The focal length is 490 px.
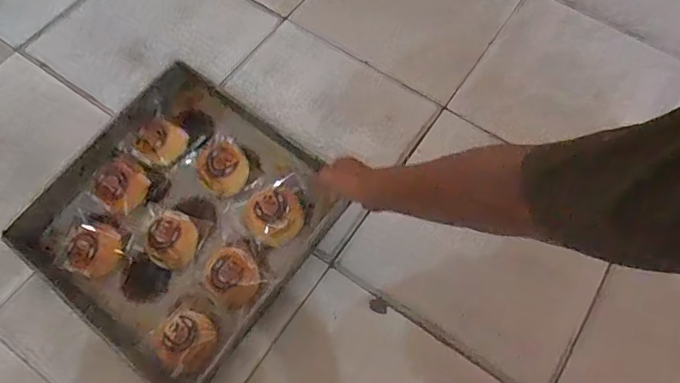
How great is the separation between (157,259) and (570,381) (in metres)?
0.685

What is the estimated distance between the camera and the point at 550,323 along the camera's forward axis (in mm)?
785

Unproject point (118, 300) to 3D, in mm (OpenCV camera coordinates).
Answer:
(-350, 172, 769)

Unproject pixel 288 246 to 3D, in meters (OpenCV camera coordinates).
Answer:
(-0.083, 0.088, 0.780)

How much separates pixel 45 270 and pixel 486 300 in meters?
0.721

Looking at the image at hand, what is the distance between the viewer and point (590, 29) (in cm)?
102.8

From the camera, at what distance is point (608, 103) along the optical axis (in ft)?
3.380

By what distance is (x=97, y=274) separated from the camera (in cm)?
77.2

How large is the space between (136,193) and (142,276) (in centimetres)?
13.7

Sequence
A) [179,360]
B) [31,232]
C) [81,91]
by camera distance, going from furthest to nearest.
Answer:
[81,91], [31,232], [179,360]

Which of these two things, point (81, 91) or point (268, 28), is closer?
point (81, 91)

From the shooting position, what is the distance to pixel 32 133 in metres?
0.915

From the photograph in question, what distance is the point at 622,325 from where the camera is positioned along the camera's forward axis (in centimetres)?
76.5

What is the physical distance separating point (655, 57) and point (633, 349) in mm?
614

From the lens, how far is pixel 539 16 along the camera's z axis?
41.03 inches

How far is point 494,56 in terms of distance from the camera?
40.76 inches

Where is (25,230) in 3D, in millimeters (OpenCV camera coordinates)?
(-507, 63, 783)

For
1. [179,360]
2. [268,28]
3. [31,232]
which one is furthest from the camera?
[268,28]

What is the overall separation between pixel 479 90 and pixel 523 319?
49.8 centimetres

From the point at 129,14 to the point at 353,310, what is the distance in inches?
30.85

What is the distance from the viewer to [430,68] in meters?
1.043

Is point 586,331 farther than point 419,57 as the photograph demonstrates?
No

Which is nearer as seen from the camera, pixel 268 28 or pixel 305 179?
pixel 305 179
